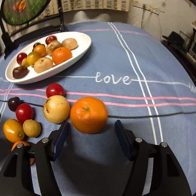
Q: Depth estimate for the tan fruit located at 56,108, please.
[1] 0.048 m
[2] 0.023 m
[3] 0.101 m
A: [3] 0.101 m
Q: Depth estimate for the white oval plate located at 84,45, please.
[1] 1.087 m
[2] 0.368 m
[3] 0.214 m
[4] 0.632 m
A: [3] 0.214 m
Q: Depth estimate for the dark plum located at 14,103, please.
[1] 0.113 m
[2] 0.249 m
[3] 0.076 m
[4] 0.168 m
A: [1] 0.113 m
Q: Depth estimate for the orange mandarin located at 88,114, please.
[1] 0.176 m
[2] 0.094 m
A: [2] 0.094 m
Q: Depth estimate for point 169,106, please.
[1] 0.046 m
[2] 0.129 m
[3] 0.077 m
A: [2] 0.129 m
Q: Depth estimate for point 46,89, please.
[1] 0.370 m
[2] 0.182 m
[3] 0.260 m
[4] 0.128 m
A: [4] 0.128 m
